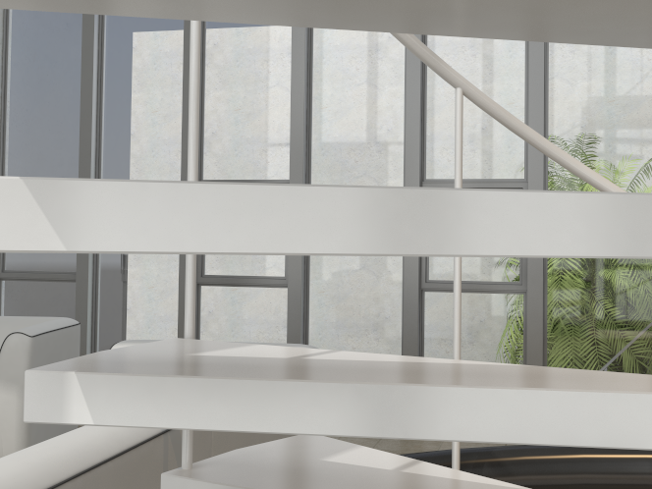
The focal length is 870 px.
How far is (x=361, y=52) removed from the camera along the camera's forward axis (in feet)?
22.2

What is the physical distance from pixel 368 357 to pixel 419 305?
5.50m

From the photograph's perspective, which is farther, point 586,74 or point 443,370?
point 586,74

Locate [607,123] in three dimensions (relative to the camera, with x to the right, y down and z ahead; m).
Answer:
(2.06, -0.89, 6.28)

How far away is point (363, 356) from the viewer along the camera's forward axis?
3.78 ft

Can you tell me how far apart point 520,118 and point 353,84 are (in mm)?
1320

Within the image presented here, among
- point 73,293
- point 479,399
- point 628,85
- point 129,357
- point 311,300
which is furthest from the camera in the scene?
point 73,293

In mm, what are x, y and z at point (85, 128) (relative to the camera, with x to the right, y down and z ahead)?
(-1987, -965, 7249)

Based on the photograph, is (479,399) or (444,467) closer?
(479,399)

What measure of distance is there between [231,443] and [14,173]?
562 cm

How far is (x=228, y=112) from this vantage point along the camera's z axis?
7047 millimetres

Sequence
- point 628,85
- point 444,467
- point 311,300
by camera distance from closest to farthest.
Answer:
point 444,467 → point 628,85 → point 311,300

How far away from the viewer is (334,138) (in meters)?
6.82

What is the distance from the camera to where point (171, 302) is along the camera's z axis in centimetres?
718

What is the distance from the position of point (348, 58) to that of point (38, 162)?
9.25 feet

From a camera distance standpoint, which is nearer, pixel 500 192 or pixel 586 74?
pixel 500 192

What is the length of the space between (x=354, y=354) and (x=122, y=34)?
664 cm

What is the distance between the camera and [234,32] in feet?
23.1

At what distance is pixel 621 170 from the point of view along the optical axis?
6.26 meters

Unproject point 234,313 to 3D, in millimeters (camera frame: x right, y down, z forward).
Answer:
(-734, 553, 7034)

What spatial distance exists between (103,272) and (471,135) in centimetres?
324

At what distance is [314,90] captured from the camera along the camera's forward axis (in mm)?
6857

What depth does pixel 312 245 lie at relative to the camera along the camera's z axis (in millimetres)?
730
